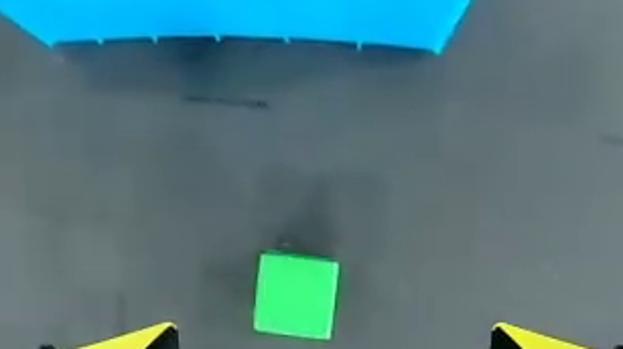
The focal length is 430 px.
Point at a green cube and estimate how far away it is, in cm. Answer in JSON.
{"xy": [293, 285], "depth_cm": 15.2}
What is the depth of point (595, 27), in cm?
20.3
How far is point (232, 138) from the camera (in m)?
0.19
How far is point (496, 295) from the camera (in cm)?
18.2
